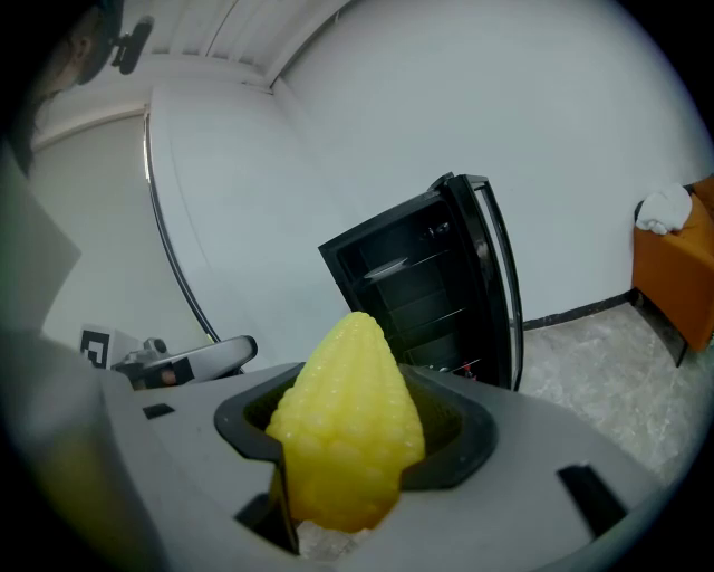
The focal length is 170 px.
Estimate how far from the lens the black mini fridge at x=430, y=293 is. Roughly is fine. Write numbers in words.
seventy-two centimetres

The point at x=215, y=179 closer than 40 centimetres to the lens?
no

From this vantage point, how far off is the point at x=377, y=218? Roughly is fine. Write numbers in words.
forty centimetres

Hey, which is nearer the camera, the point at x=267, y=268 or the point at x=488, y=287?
the point at x=488, y=287

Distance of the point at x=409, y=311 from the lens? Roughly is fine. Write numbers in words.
seventy-six centimetres

